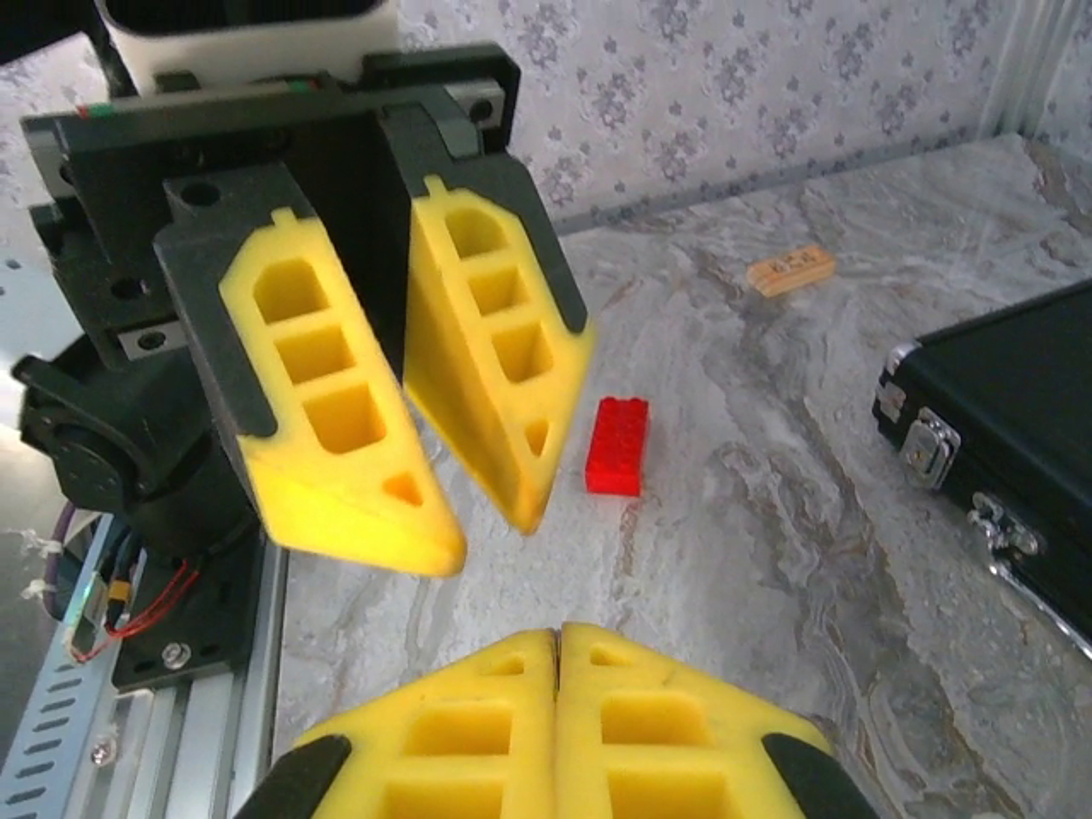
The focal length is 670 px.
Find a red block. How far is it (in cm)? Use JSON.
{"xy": [611, 473], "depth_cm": 38.6}
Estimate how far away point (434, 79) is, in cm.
14.5
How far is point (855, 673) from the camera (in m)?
0.303
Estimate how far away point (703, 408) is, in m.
0.438
